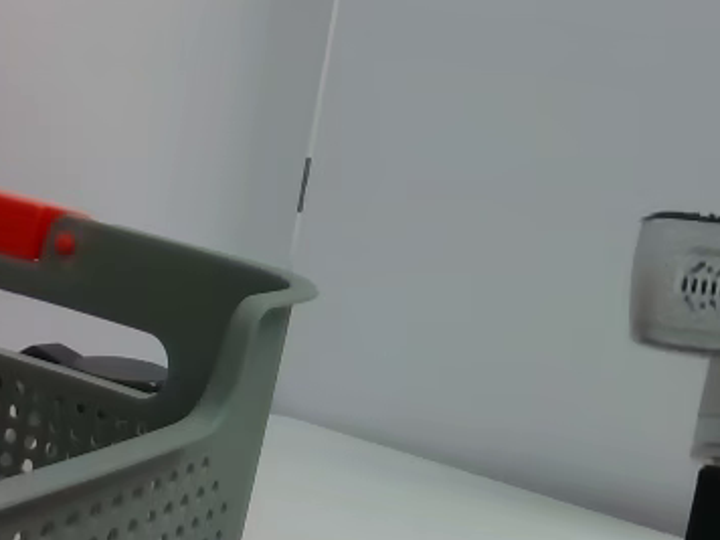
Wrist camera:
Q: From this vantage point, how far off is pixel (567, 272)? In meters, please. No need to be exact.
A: The camera is separated from pixel (567, 272) by 0.90 m.
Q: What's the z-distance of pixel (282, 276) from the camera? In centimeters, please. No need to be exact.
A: Pixel (282, 276) lies at roughly 45 cm from the camera.
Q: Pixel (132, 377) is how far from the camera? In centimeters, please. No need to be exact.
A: Pixel (132, 377) sits 54 cm from the camera.
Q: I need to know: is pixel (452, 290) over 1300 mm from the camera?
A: no
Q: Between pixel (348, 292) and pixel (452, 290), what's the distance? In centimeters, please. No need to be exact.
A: Pixel (348, 292) and pixel (452, 290) sit about 8 cm from each other.
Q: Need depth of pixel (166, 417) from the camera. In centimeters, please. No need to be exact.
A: Relative to the camera, pixel (166, 417) sits at a depth of 48 cm.
